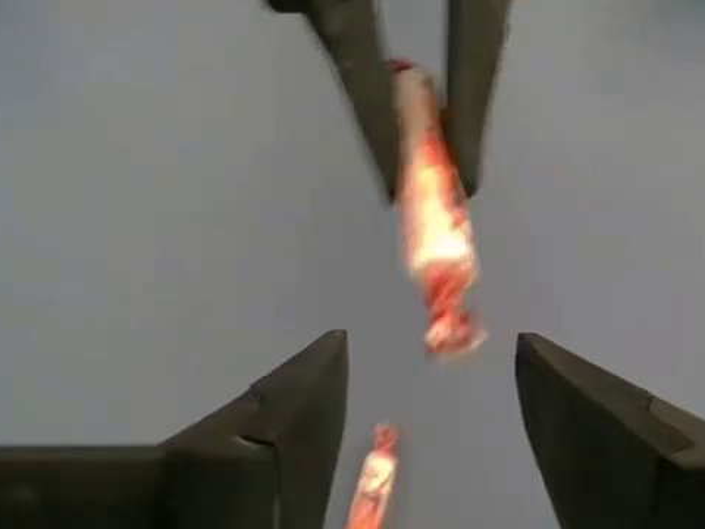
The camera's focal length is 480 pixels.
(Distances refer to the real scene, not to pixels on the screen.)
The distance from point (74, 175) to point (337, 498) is 23.1 cm.
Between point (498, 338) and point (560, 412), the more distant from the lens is point (498, 338).
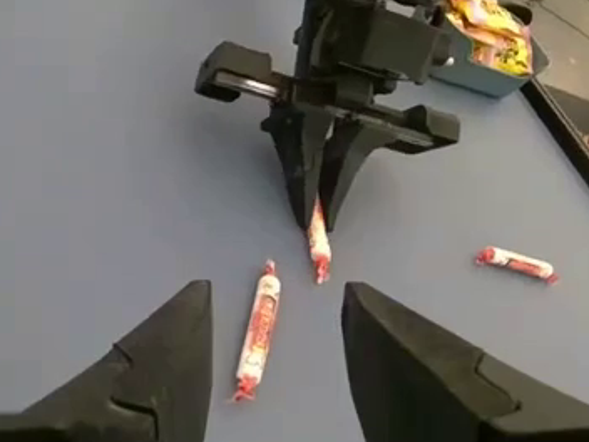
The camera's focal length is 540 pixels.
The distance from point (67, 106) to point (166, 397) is 29.9 cm.
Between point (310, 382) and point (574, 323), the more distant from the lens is point (574, 323).
